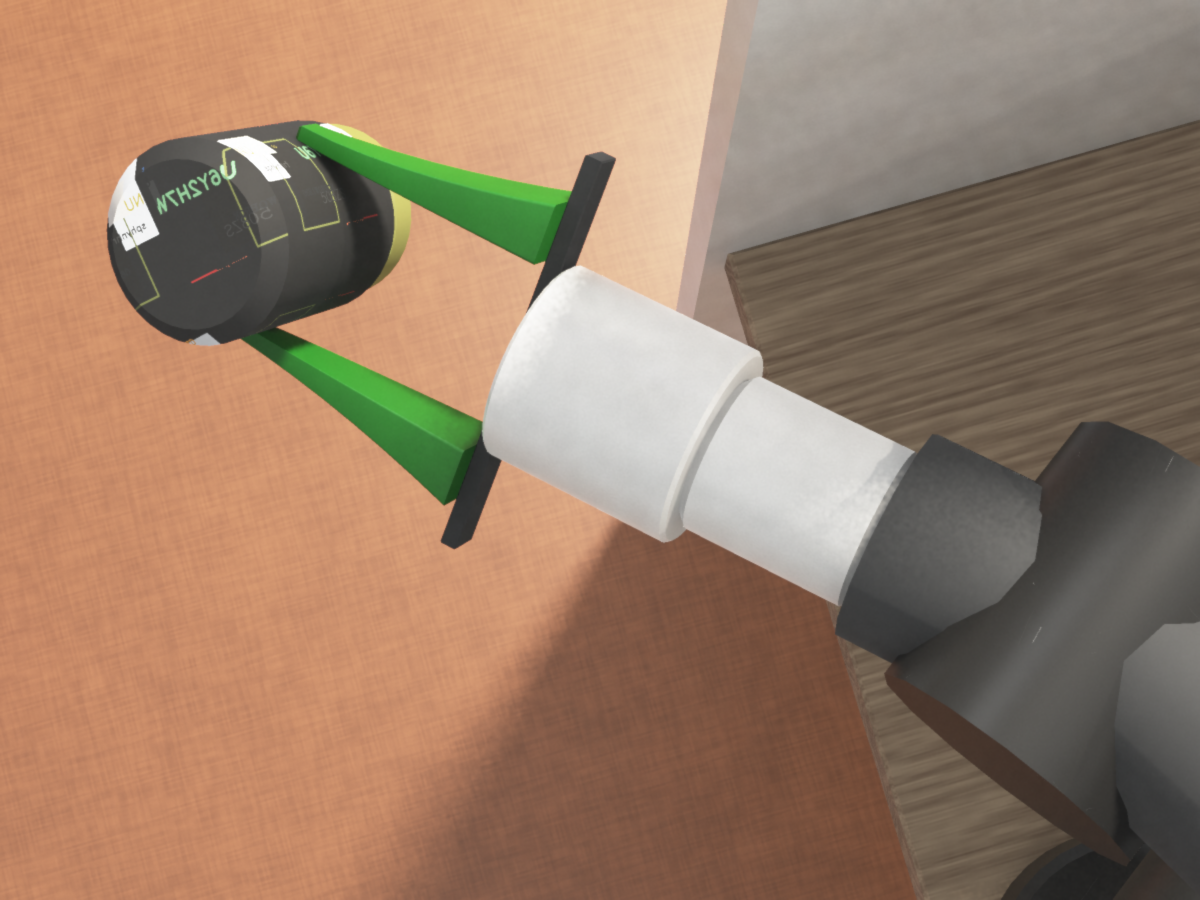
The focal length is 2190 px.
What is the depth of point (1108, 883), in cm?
85.7
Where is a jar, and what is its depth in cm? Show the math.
Location: (248, 232)
Edges: (113, 268), (376, 184)
Size in pixels = √((376 - 113)² + (268 - 184)²) = 276 px
True size ≈ 9.0 cm
Distance = focal length · true size / size in pixels = 2190 · 9.0 / 276 = 71.4 cm
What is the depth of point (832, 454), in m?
0.638
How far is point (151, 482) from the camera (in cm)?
172.4
